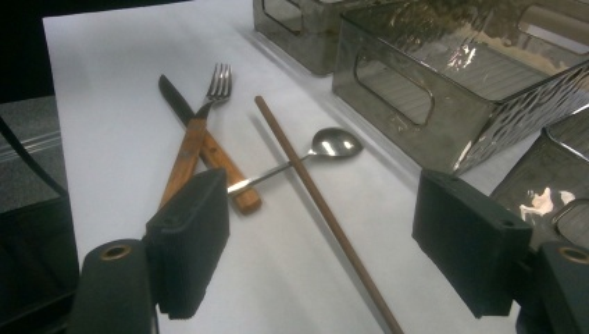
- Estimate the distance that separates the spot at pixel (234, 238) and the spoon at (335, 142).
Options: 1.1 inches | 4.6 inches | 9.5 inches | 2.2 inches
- 4.6 inches
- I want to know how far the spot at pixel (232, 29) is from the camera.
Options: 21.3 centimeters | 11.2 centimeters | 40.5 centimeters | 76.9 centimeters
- 40.5 centimeters
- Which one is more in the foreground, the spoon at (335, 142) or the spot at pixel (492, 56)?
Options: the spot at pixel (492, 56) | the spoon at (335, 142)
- the spoon at (335, 142)
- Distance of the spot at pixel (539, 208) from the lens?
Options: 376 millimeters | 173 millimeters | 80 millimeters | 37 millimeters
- 173 millimeters
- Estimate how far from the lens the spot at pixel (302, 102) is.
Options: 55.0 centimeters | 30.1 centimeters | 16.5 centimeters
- 30.1 centimeters
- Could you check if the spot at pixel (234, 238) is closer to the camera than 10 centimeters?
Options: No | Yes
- No
